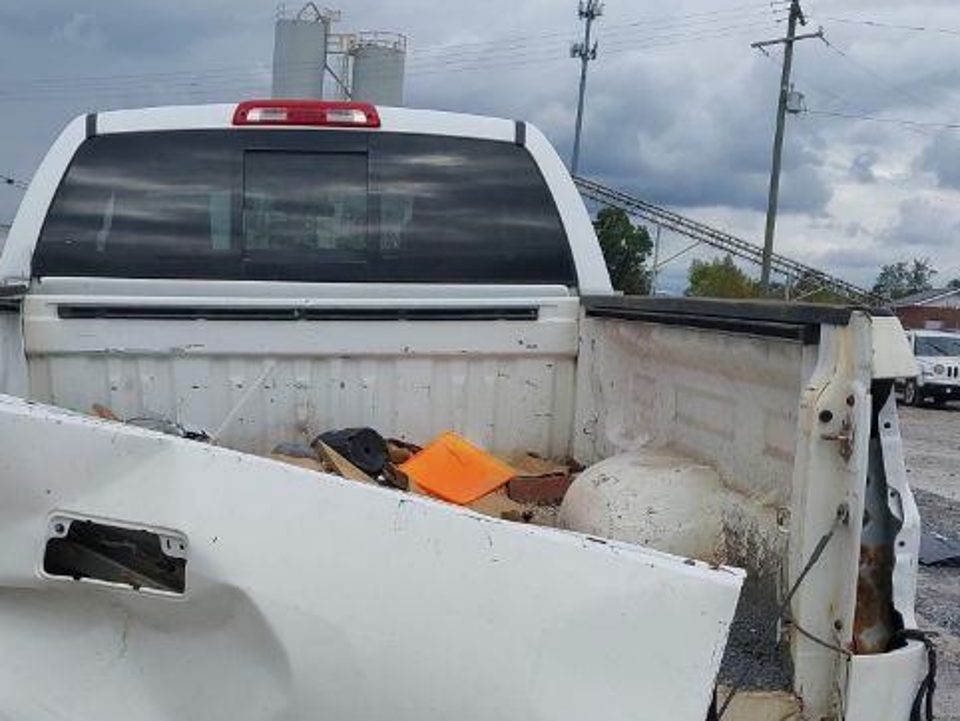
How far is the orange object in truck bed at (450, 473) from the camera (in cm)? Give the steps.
Endpoints: (399, 466), (514, 474)
Real size ≈ 36.6 cm
Size in pixels = √((514 - 399)² + (474 - 466)²) = 115 px
Focal length ≈ 1310 px
Depth = focal length · real size / size in pixels = 1310 · 36.6 / 115 = 416.9 cm
